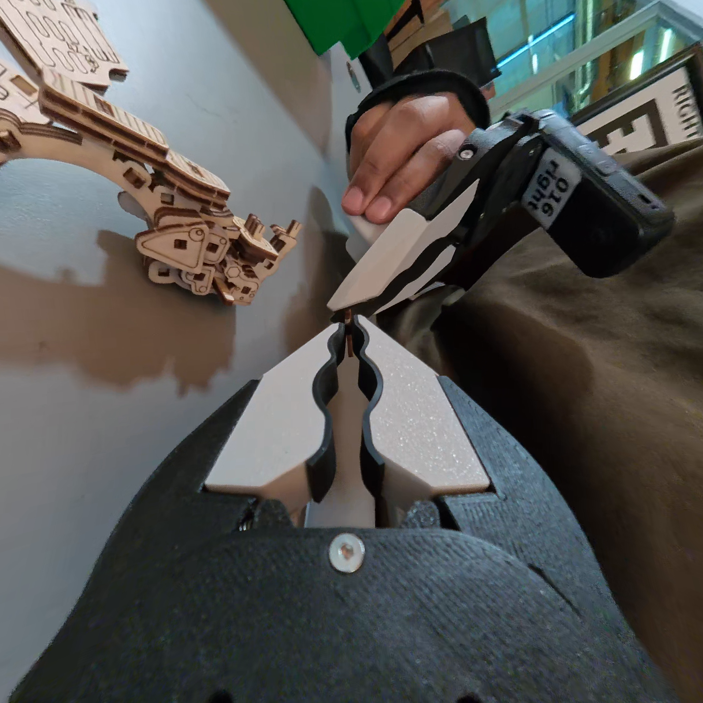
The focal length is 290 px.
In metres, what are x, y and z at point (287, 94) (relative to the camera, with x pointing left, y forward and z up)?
(0.048, 0.222, 0.193)

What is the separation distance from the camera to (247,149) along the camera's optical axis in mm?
167

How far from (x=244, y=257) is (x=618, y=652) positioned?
0.131 m

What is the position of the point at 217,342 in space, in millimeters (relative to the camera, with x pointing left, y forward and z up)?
(55, 121, 4)

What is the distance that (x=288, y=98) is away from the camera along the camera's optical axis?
0.220 meters

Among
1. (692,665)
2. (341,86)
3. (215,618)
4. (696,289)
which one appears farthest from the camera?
(341,86)

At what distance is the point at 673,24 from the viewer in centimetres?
227.5

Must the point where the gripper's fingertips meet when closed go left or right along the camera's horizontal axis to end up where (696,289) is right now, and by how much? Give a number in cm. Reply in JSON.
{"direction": "right", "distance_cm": 21.6}

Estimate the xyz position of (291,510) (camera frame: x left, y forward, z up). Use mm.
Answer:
(14, 71, -39)

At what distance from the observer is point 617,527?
0.141 metres

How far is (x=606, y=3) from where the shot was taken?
3174mm

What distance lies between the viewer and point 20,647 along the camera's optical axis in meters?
0.063

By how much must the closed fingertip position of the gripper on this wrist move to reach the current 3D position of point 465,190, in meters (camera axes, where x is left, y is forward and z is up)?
(-0.058, -0.003, 0.067)

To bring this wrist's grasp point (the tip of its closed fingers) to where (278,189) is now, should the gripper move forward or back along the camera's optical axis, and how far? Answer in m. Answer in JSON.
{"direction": "forward", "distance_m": 0.030}

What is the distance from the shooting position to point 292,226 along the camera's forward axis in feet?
0.393

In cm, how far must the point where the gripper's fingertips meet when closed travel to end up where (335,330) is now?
3.2

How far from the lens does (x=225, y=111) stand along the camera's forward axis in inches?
6.22

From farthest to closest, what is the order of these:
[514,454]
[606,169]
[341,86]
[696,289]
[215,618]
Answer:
[341,86]
[696,289]
[606,169]
[514,454]
[215,618]

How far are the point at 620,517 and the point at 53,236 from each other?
0.248 m

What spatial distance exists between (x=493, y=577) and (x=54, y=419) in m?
0.104

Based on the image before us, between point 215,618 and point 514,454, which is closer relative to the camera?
point 215,618

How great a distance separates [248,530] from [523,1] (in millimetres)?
6071

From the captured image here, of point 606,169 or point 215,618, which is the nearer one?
point 215,618

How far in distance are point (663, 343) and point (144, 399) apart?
26.8 cm

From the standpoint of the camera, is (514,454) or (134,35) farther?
(134,35)

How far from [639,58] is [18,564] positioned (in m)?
5.012

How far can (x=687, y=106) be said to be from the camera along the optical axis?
0.528 metres
